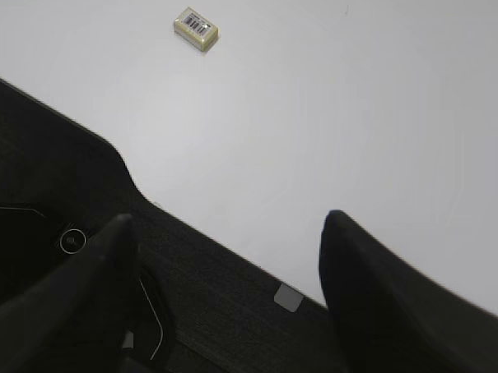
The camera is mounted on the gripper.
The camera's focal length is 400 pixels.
- how far left or right do the fingers have to go to be in line with the yellow eraser at pixel (x=197, y=29)
(in centimetres)
= left by 2.4
- Compute the depth of the yellow eraser at pixel (x=197, y=29) in camera coordinates. (in centimetres)
= 32.7
- Where does the yellow eraser at pixel (x=197, y=29) lie vertically with respect to the gripper's line of approach, according to the wrist camera, in centimetres?
= up by 3.4
